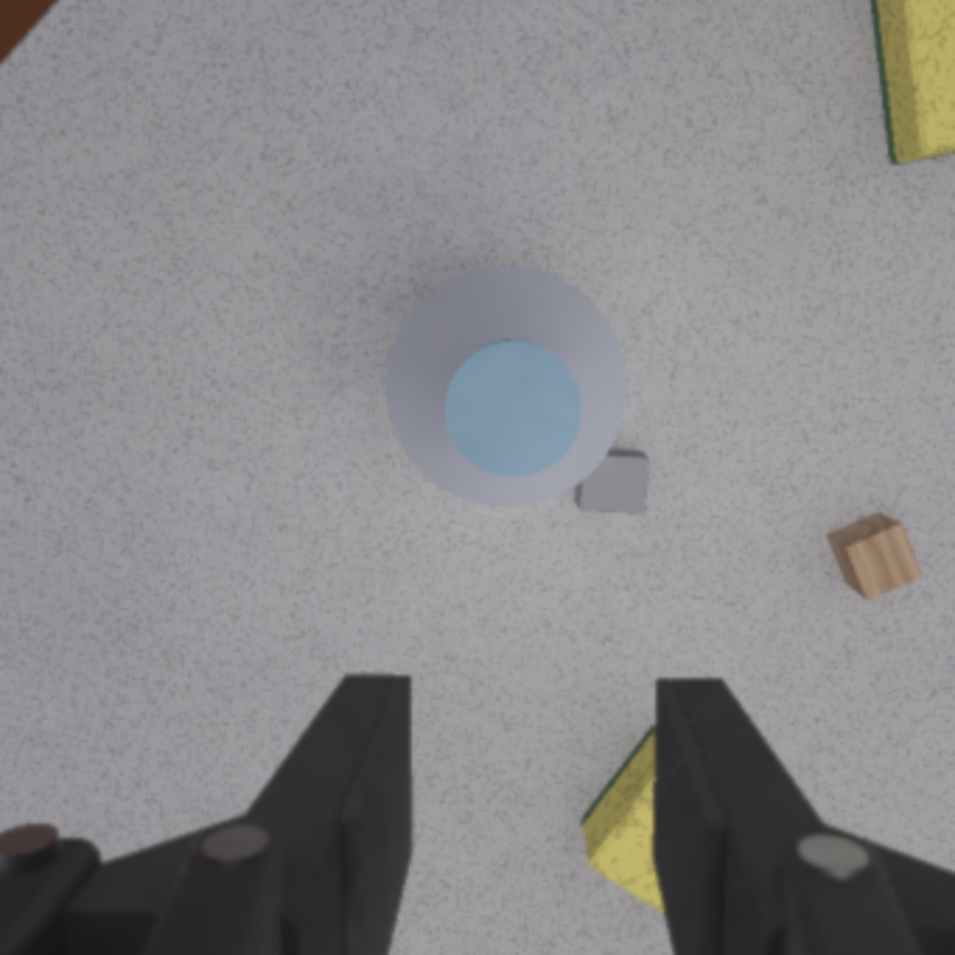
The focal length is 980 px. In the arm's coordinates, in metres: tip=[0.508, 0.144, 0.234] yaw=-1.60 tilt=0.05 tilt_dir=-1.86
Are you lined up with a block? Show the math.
Block: at (614, 483)
Spot straight below the gripper: (503, 500)
Gap right in the picture ≈ 0.049 m
Gap up in the picture ≈ -0.018 m
Picture right, in the arm's axes = (cos(yaw), sin(yaw)) = (cos(-1.60), sin(-1.60)) = (-0.029, -1.000)
Picture up, in the arm's axes = (-sin(yaw), cos(yaw)) = (1.000, -0.029)
Move = gap right × picture right + gap up × picture up = 0.049 × (-0.029, -1.000) + (-0.018) × (1.000, -0.029) = (-0.019, -0.048) m
New position = tip + move = (0.508, 0.144) + (-0.019, -0.048) = (0.489, 0.096) m
Distance to move = √((-0.019)² + (-0.048)²) = 0.052 m
Lined up (within 0.02 m)? 0.052 ≥ 0.02, so no
